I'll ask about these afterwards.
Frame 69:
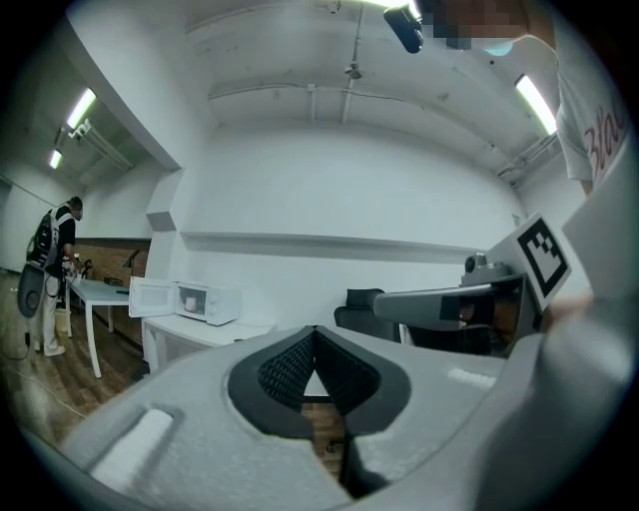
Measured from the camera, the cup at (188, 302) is 2.9 feet away.
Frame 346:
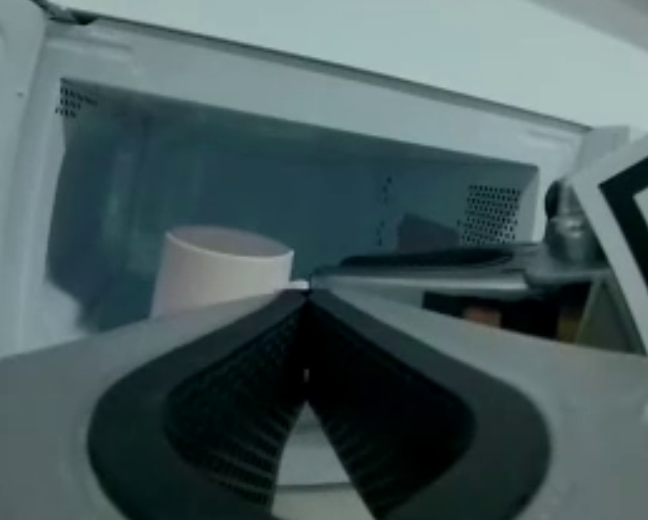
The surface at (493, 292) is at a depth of 0.5 feet.
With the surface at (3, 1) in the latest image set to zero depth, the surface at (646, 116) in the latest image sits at 2.0 feet.
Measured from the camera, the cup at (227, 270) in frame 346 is 0.7 feet away.
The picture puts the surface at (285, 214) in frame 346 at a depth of 1.6 feet.
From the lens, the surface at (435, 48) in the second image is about 1.7 feet away.
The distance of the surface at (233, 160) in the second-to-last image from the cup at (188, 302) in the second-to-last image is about 4.9 feet.
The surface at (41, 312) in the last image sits 0.7 feet from the camera.
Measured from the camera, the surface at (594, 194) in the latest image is 0.3 feet away.
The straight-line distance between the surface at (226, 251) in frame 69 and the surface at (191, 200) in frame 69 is 2.3 feet.
